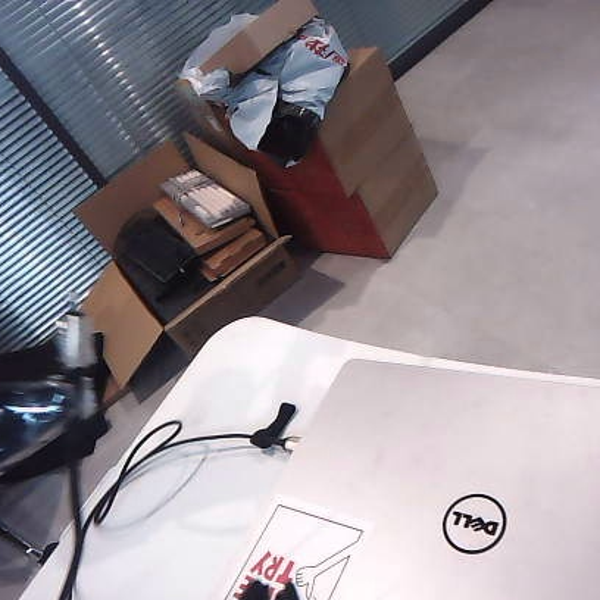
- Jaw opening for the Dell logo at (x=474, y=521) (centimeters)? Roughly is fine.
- About 4 centimeters.
